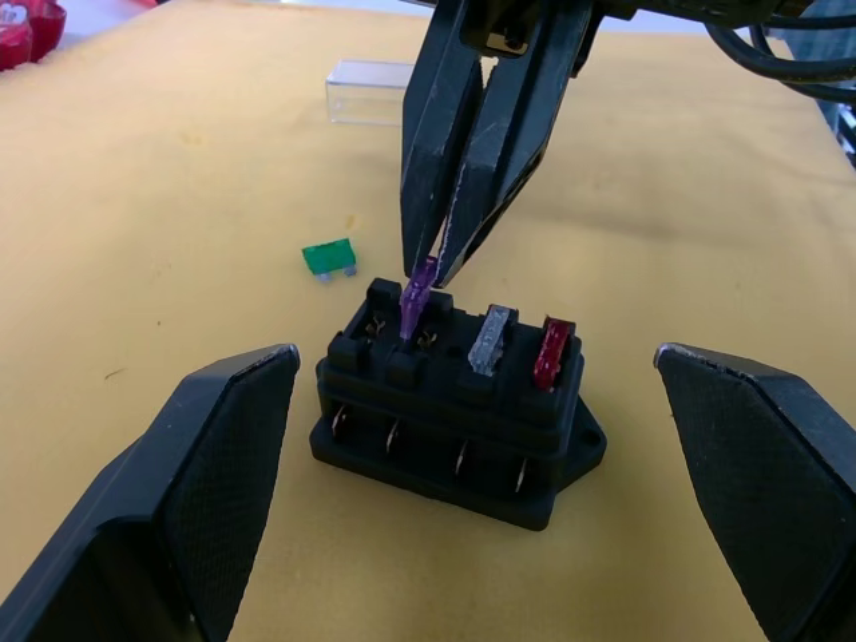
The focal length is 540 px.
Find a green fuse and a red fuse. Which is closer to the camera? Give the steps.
Green fuse: at (329, 258), depth ~ 20.1 cm
Red fuse: at (554, 353), depth ~ 12.2 cm
Depths: 12.2 < 20.1
Closer to the camera: red fuse
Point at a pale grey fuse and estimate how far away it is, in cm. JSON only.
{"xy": [491, 337], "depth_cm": 12.6}
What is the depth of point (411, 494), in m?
0.136
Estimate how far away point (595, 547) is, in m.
0.125
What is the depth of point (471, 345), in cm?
13.4
